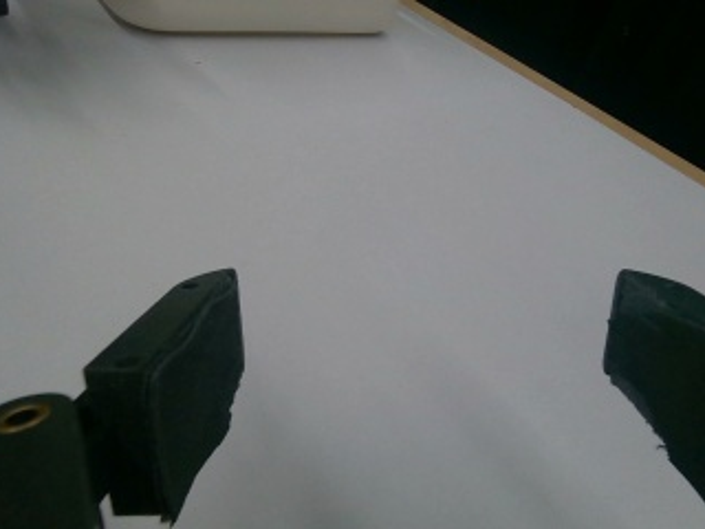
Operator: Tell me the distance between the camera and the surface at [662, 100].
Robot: 1.393 meters
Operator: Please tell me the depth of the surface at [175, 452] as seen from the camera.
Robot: 0.069 meters
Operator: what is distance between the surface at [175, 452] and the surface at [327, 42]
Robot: 0.392 meters
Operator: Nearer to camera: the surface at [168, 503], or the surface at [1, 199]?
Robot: the surface at [168, 503]
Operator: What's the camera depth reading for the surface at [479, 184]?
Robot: 0.285 meters
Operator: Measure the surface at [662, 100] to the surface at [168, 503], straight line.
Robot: 1.727 meters
